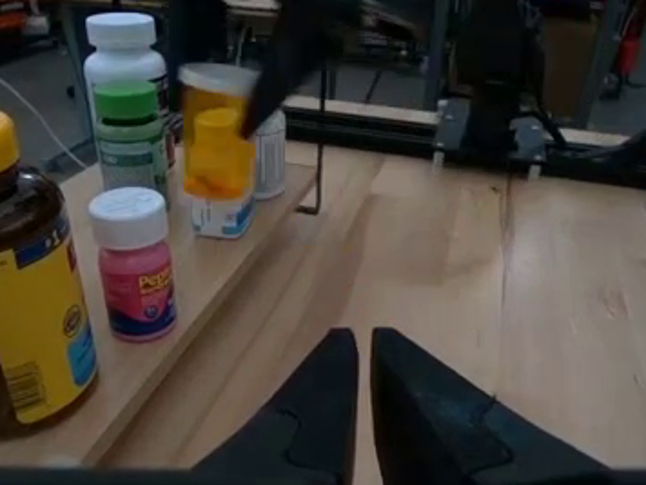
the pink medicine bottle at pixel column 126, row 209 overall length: 83mm
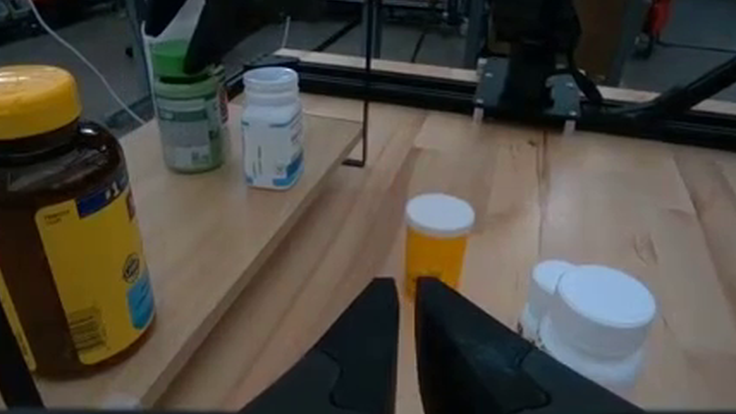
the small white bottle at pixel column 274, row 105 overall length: 89mm
